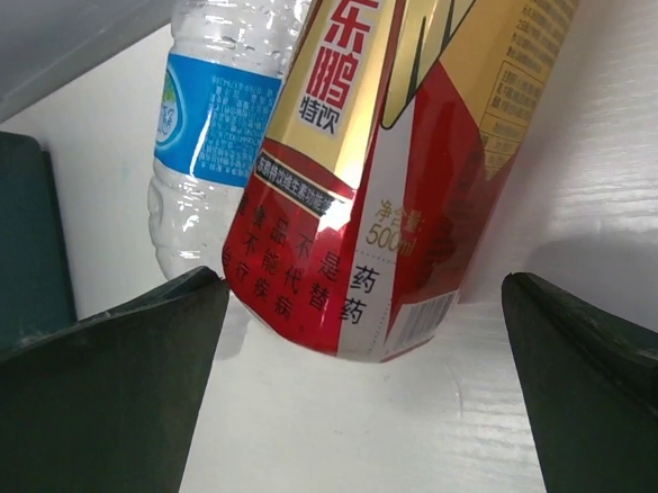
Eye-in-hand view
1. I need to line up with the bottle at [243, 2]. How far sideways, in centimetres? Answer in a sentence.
The left/right displacement of the bottle at [243, 2] relative to the tool tip is 3.9 centimetres to the left.
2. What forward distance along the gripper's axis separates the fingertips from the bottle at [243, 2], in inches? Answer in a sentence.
Measured along the approach axis, the fingertips are short of the bottle at [243, 2] by 2.9 inches.
